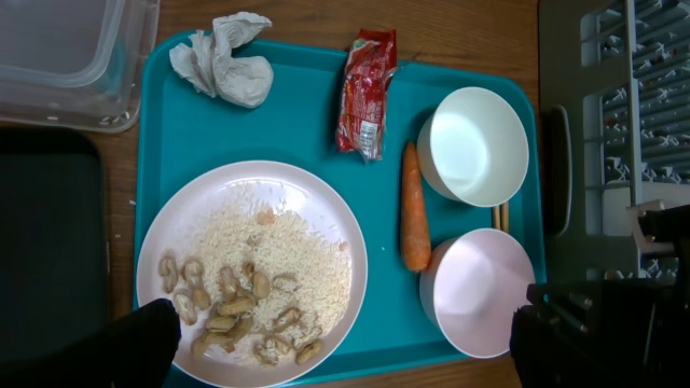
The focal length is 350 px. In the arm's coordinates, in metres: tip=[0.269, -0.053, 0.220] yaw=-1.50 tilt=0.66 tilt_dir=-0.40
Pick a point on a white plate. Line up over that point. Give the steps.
White plate: at (291, 184)
Where the gripper would land: (259, 262)
Offset right in the image ~ 0.025 m
Offset up in the image ~ 0.067 m
Image right, in the arm's axes = (cos(yaw), sin(yaw)) = (cos(-1.50), sin(-1.50)) = (0.071, -0.997)
Image up, in the arm's axes = (-sin(yaw), cos(yaw)) = (0.997, 0.071)
Move = offset right * image right + offset up * image up = 0.025 * (0.071, -0.997) + 0.067 * (0.997, 0.071) = (0.069, -0.020) m
Goal = tip + move = (0.269, -0.053) + (0.069, -0.020) = (0.338, -0.073) m
Length of the move = sqrt(0.069**2 + (-0.020)**2) = 0.072 m
Lined up before moving (within 0.02 m)? 0.072 >= 0.02, so no
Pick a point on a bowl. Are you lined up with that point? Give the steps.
Bowl: at (472, 150)
Where the gripper would land: (259, 262)
Offset right in the image ~ 0.222 m
Offset up in the image ~ 0.118 m
Image right, in the arm's axes = (cos(yaw), sin(yaw)) = (cos(-1.50), sin(-1.50)) = (0.071, -0.997)
Image up, in the arm's axes = (-sin(yaw), cos(yaw)) = (0.997, 0.071)
Move = offset right * image right + offset up * image up = 0.222 * (0.071, -0.997) + 0.118 * (0.997, 0.071) = (0.133, -0.213) m
Goal = tip + move = (0.269, -0.053) + (0.133, -0.213) = (0.402, -0.266) m
Length of the move = sqrt(0.133**2 + (-0.213)**2) = 0.251 m
Lined up (within 0.02 m)? 0.251 >= 0.02, so no
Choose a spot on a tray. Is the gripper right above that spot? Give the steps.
Tray: at (202, 134)
Where the gripper would land: (259, 262)
Offset right in the image ~ -0.052 m
Offset up in the image ~ 0.109 m
Image right, in the arm's axes = (cos(yaw), sin(yaw)) = (cos(-1.50), sin(-1.50)) = (0.071, -0.997)
Image up, in the arm's axes = (-sin(yaw), cos(yaw)) = (0.997, 0.071)
Move = offset right * image right + offset up * image up = -0.052 * (0.071, -0.997) + 0.109 * (0.997, 0.071) = (0.105, 0.060) m
Goal = tip + move = (0.269, -0.053) + (0.105, 0.060) = (0.374, 0.007) m
Length of the move = sqrt(0.105**2 + 0.060**2) = 0.121 m
Lined up (within 0.02 m)? 0.121 >= 0.02, so no
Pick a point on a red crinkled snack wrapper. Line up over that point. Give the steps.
Red crinkled snack wrapper: at (372, 57)
Where the gripper would land: (259, 262)
Offset right in the image ~ 0.097 m
Offset up in the image ~ 0.195 m
Image right, in the arm's axes = (cos(yaw), sin(yaw)) = (cos(-1.50), sin(-1.50)) = (0.071, -0.997)
Image up, in the arm's axes = (-sin(yaw), cos(yaw)) = (0.997, 0.071)
Move = offset right * image right + offset up * image up = 0.097 * (0.071, -0.997) + 0.195 * (0.997, 0.071) = (0.201, -0.083) m
Goal = tip + move = (0.269, -0.053) + (0.201, -0.083) = (0.470, -0.136) m
Length of the move = sqrt(0.201**2 + (-0.083)**2) = 0.217 m
Lined up before moving (within 0.02 m)? 0.217 >= 0.02, so no
